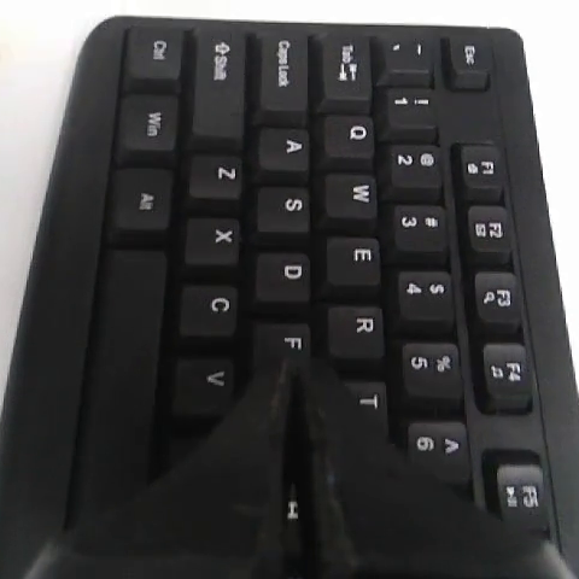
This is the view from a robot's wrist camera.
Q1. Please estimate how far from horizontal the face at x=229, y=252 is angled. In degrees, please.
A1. 1°

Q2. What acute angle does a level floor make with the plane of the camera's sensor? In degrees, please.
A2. 18°

